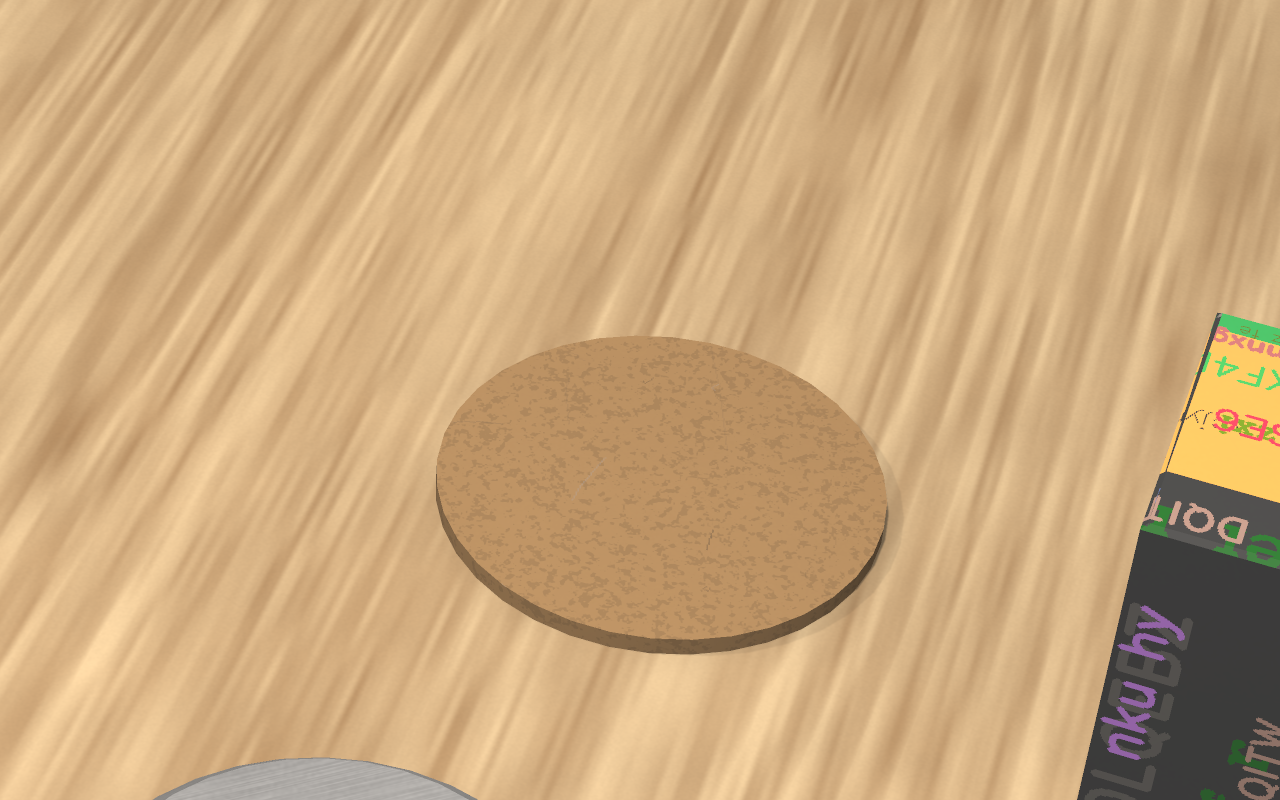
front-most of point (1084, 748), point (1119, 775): Point (1119, 775)
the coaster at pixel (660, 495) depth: 73.9 centimetres
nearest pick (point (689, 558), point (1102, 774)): Point (1102, 774)
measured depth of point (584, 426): 75.3 centimetres
